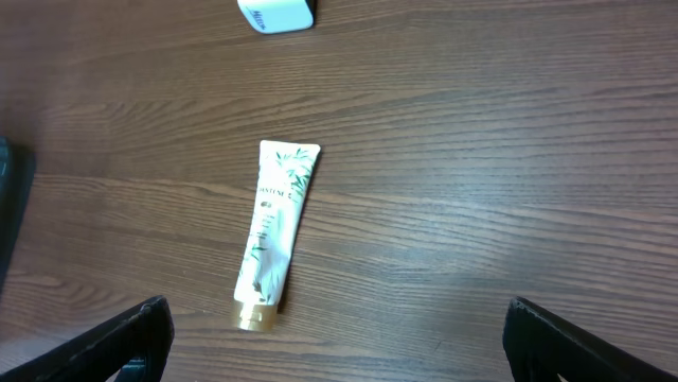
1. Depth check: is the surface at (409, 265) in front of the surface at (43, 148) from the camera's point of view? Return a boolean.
True
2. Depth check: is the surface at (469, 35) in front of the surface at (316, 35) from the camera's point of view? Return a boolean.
True
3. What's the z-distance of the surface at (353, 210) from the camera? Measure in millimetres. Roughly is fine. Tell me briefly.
The surface at (353, 210) sits about 389 mm away.
